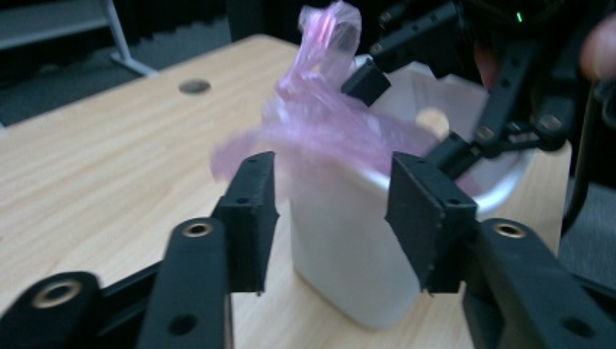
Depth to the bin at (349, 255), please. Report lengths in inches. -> Around 7.8 in.
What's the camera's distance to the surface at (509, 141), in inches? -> I'd estimate 5.4 in.
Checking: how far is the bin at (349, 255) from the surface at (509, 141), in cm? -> My estimate is 10.8 cm.
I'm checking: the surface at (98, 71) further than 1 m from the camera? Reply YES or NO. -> YES
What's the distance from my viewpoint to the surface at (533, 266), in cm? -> It's 5.9 cm away.
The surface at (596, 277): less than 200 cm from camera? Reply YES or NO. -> YES
